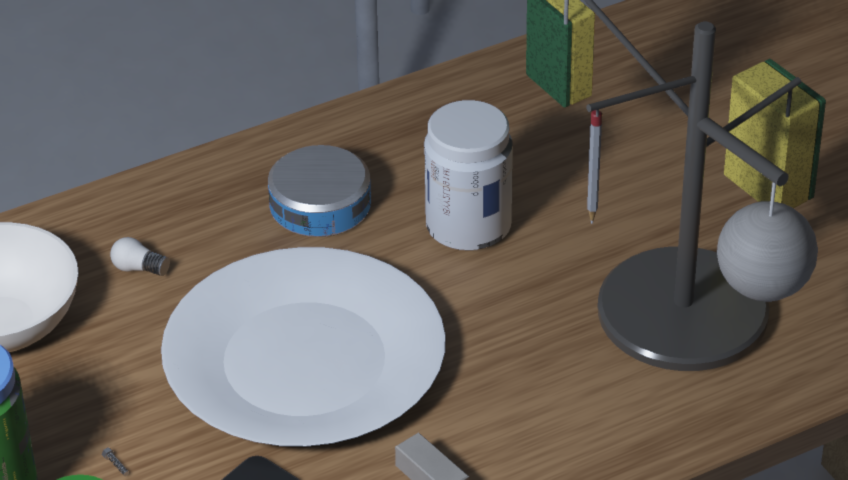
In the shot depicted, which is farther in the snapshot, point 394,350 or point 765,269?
point 394,350

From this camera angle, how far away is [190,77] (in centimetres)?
348.8

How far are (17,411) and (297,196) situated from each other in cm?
37.1

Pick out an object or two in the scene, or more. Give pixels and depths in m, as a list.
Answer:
- ball (767, 251): 1.770 m
- can (319, 191): 2.008 m

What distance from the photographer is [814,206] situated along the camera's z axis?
2039 mm

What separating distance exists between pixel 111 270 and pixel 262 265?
12.7cm

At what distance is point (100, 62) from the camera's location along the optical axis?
11.537ft

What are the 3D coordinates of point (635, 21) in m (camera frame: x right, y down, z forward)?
(0.194, -0.200, 2.233)

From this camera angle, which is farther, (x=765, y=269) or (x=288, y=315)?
(x=288, y=315)

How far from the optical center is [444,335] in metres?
1.900

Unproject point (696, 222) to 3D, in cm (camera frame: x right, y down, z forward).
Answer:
(20.9, -1.3, 187.2)

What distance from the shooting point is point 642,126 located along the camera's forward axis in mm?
2121

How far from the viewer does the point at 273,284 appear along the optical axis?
1961 millimetres

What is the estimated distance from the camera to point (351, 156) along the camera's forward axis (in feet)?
6.697

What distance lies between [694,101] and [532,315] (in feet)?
0.819

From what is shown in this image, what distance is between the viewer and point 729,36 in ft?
7.266

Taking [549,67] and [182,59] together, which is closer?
[549,67]

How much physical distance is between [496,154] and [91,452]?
0.397 metres
